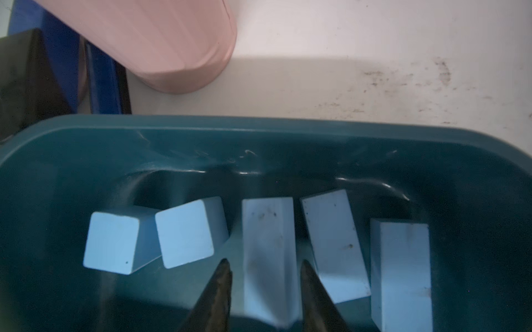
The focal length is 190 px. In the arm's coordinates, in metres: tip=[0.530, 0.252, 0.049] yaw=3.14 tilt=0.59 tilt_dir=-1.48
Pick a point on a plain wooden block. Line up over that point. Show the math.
Plain wooden block: at (192, 232)
Where the gripper would land: (267, 271)
Error right in the picture ≈ -0.043 m
Error up in the picture ≈ 0.016 m
Picture right, in the arm's axes = (cos(yaw), sin(yaw)) = (cos(3.14), sin(3.14)) = (-1.000, 0.002)
Picture up, in the arm's axes = (-sin(yaw), cos(yaw)) = (-0.002, -1.000)
Move = error right · picture right + error up · picture up = -0.043 · (-1.000, 0.002) + 0.016 · (-0.002, -1.000) = (0.043, -0.016) m
Goal = tip + move = (0.530, 0.252) + (0.043, -0.016) = (0.573, 0.236) m
Length of the move = √(0.043² + (-0.016)²) = 0.046 m
Lined up already (within 0.02 m)? 0.046 ≥ 0.02, so no
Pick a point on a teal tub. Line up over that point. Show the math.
Teal tub: at (451, 179)
Where the gripper would land: (267, 271)
Error right in the picture ≈ 0.096 m
Error up in the picture ≈ 0.044 m
Picture right, in the arm's axes = (cos(yaw), sin(yaw)) = (cos(3.14), sin(3.14)) = (-1.000, 0.002)
Picture up, in the arm's axes = (-sin(yaw), cos(yaw)) = (-0.002, -1.000)
Move = error right · picture right + error up · picture up = 0.096 · (-1.000, 0.002) + 0.044 · (-0.002, -1.000) = (-0.096, -0.044) m
Goal = tip + move = (0.530, 0.252) + (-0.096, -0.044) = (0.434, 0.208) m
Length of the move = √((-0.096)² + (-0.044)²) = 0.106 m
Lined up already (within 0.02 m)? 0.106 ≥ 0.02, so no
